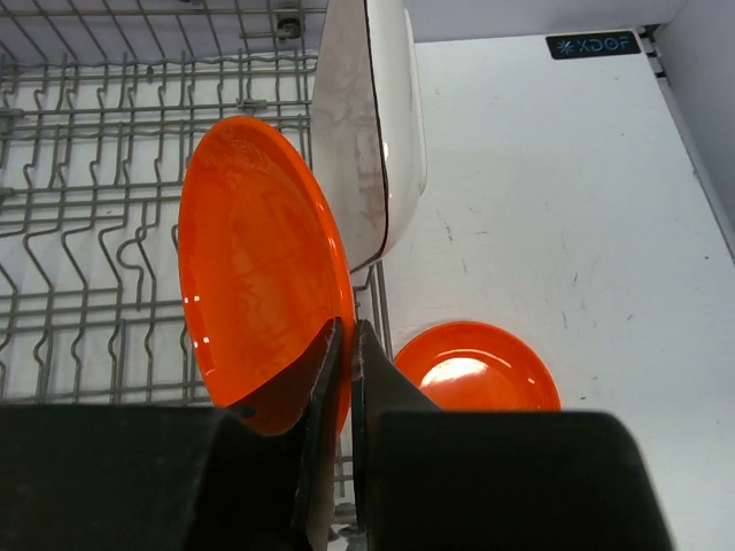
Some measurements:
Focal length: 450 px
> How far left or right should I steer the arm to line up with the orange plate at (467, 364) (centimetres)? A rough figure will do. Tell me briefly.
9 cm to the right to line up with the orange plate at (467, 364).
> How far forward until the jaws are level with the orange plate at (467, 364) (centimetres)? A rough figure will do. Tell me briefly.
Looks like 11 cm.
> Fingertips to the white plate at (369, 184), what's the distance (centimetres)? A rough figure will do. Tell me briefly.
The white plate at (369, 184) is 8 cm away.
